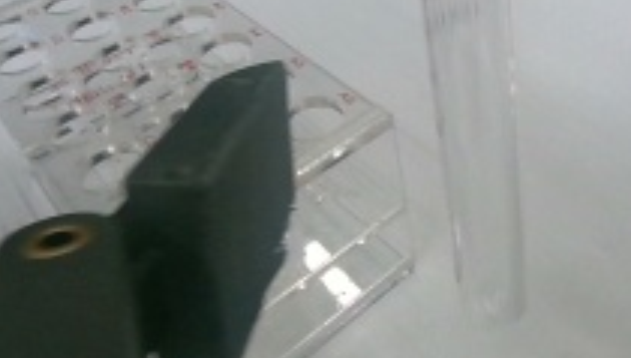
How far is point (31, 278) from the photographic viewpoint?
0.071 m

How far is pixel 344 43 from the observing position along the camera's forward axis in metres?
0.324

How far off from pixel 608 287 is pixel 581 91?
0.100 metres

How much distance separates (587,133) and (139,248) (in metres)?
0.219

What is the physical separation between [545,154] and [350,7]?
0.478 ft

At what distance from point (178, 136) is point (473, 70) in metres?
0.046

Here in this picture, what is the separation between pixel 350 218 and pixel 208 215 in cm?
13.2

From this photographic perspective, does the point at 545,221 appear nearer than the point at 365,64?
Yes

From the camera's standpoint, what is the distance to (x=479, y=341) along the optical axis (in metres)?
0.205

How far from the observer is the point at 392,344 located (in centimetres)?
21.1

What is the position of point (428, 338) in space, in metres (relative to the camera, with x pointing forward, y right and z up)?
(0.209, 0.036, -0.050)

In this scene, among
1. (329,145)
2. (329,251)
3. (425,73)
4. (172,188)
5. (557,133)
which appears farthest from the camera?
(425,73)

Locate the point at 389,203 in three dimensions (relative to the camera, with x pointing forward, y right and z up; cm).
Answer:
(20.6, 2.4, -0.7)

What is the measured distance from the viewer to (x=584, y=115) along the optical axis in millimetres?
261

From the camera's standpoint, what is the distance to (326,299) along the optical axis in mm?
222

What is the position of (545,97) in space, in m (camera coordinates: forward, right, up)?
(0.272, 0.100, 0.035)

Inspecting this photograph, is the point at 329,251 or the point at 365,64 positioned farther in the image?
the point at 365,64

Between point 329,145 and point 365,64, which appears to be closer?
point 329,145

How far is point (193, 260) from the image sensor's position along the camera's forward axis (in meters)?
0.077

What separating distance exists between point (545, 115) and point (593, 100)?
2.3 centimetres

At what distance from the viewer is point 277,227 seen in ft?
0.320

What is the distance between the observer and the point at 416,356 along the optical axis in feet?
0.675

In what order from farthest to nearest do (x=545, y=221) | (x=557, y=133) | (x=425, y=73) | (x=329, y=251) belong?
(x=425, y=73) → (x=557, y=133) → (x=545, y=221) → (x=329, y=251)
